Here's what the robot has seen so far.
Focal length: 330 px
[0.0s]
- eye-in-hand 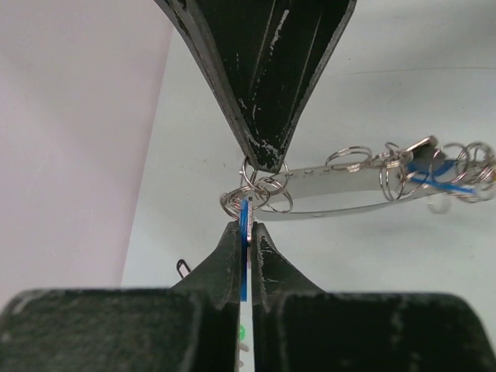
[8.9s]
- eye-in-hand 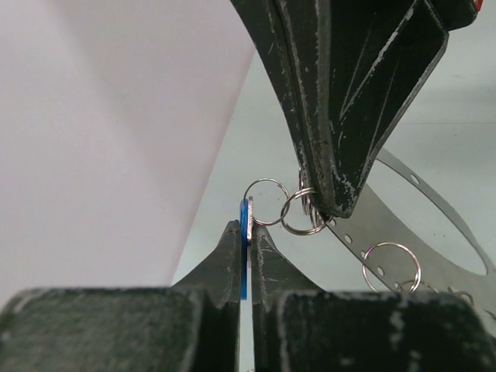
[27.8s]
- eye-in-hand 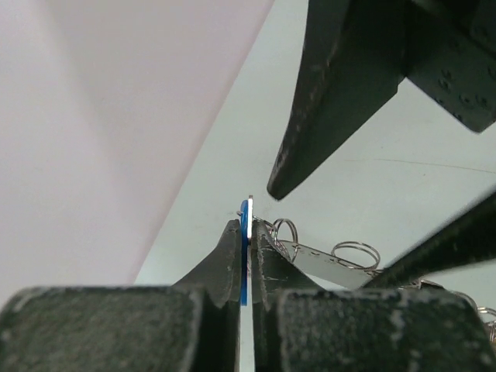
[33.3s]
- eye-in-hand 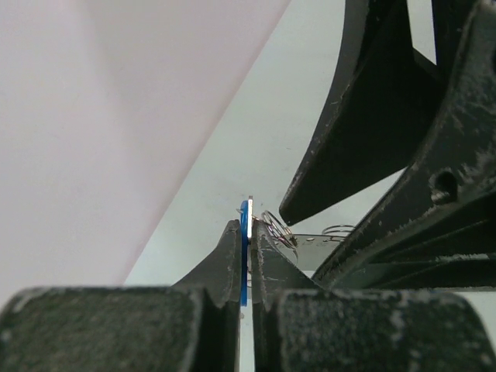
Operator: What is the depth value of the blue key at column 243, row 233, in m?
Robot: 0.123 m
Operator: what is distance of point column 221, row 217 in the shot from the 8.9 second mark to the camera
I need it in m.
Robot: 0.671 m
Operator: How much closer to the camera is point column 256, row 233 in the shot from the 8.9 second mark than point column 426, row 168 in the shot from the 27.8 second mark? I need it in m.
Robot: 0.269 m
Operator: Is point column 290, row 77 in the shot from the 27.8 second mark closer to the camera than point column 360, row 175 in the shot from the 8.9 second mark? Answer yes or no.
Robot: No
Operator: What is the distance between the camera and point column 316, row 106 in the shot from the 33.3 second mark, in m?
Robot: 0.565 m
